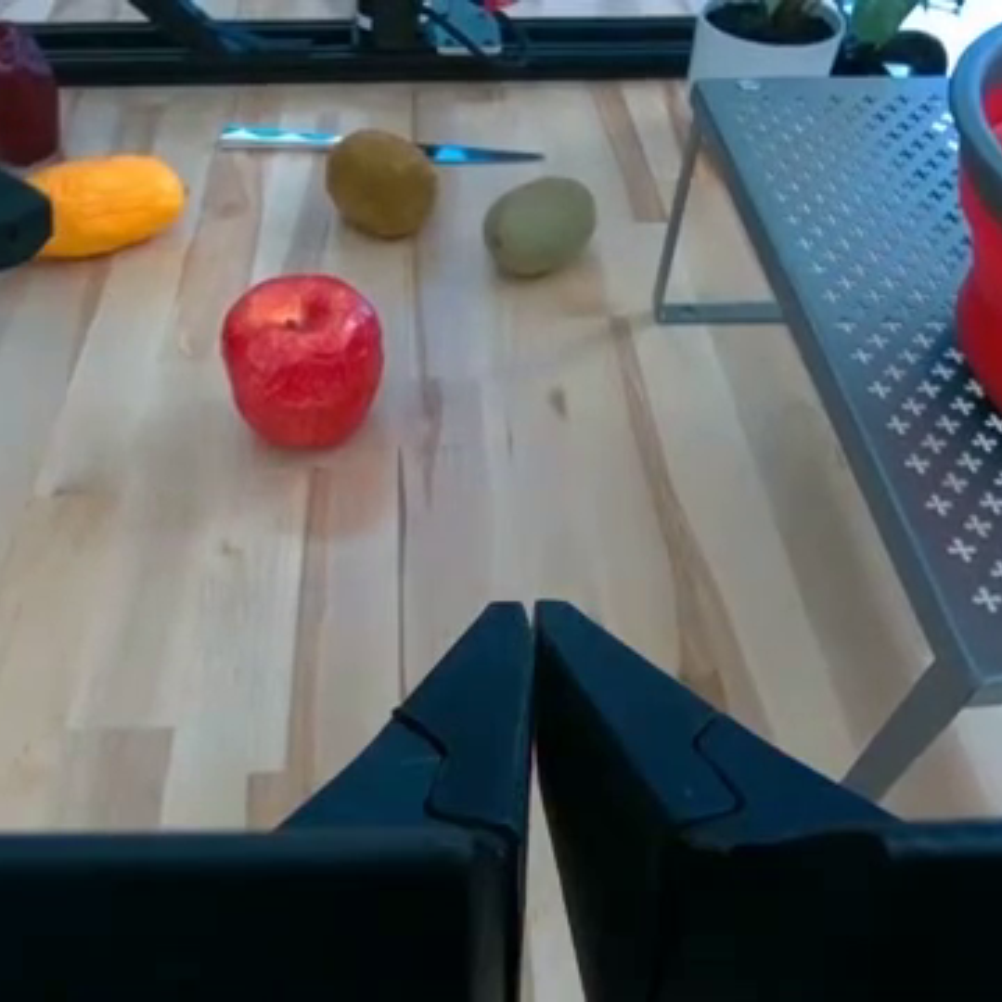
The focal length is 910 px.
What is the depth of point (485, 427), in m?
0.461
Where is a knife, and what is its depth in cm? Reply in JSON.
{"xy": [240, 137], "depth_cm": 64.5}
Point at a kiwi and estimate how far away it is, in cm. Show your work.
Position in the image: (377, 168)
Edges: (326, 165), (436, 202)
Apparent size = √((436 − 326)² + (202 − 165)²) = 116 px
Real size ≈ 7.2 cm
Distance = focal length × real size / apparent size = 910 × 7.2 / 116 = 56.5 cm
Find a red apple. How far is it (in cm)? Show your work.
Position in the image: (304, 324)
Edges: (303, 276), (303, 446)
Apparent size = 446 − 276 = 170 px
Real size ≈ 7.8 cm
Distance = focal length × real size / apparent size = 910 × 7.8 / 170 = 41.8 cm
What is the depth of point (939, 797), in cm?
33.6
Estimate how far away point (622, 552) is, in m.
0.410
